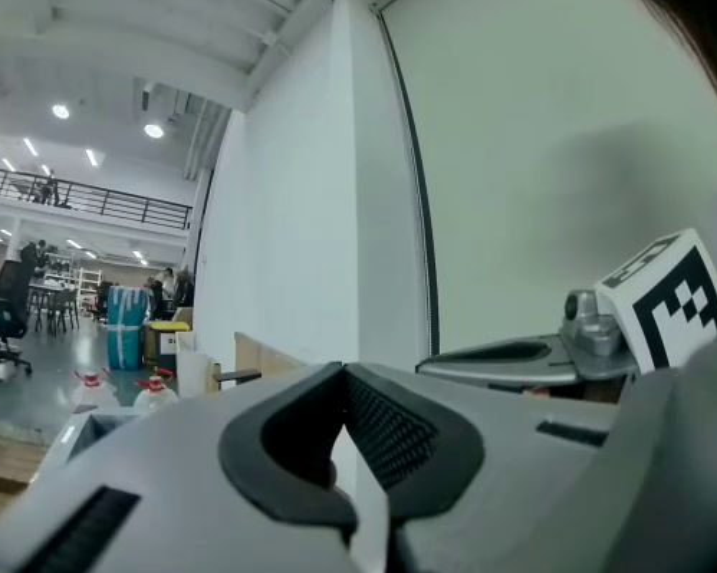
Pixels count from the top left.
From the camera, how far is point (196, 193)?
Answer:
4.872 m.
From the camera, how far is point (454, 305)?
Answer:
0.460 m.
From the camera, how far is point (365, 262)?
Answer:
0.369 m.
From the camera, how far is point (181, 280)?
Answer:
3.761 m.
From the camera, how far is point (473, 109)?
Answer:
0.411 m.
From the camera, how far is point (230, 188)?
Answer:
1.278 m.
